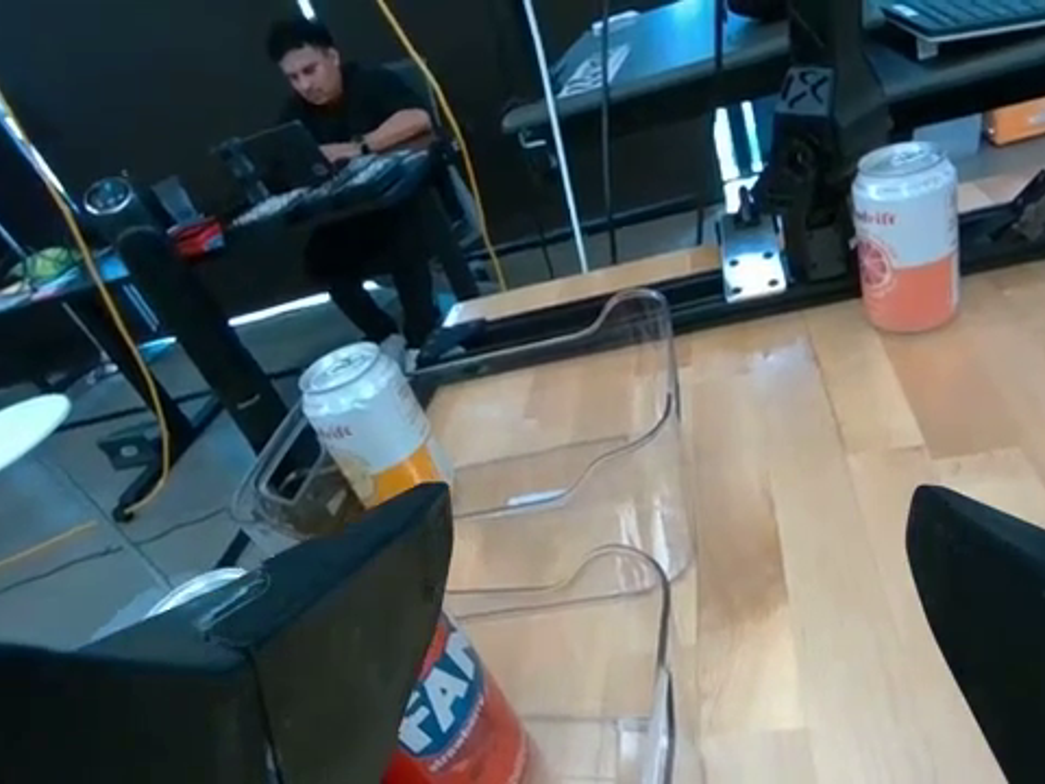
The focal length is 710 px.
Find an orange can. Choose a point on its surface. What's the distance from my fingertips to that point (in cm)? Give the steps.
Where the fingertips would meet: at (660, 522), depth ≈ 11.0 cm
Orange can: at (373, 425), depth ≈ 43.9 cm
Forward = object depth - fingertip depth = 43.9 - 11.0 = 32.9 cm
Right of the fingertips ≈ -14.8 cm
Down from the fingertips ≈ -0.2 cm
Total distance = sqrt(forward^2 + right^2 + down^2) = sqrt(32.9^2 + (-14.8)^2 + (-0.2)^2) = 36.1 cm
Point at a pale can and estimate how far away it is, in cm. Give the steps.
Position in the image: (906, 231)
Opposite edges: (902, 142), (910, 331)
Span in pixels = sqrt((910 - 902)^2 + (331 - 142)^2) = 189 px
Real span ≈ 13.0 cm
Depth = focal length * real span / span in pixels = 710 * 13.0 / 189 = 48.8 cm
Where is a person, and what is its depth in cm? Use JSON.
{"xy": [338, 109], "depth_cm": 251.5}
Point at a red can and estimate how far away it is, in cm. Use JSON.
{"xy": [464, 708], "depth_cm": 27.5}
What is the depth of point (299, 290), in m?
3.340
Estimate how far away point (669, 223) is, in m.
3.045
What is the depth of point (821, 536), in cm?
38.8
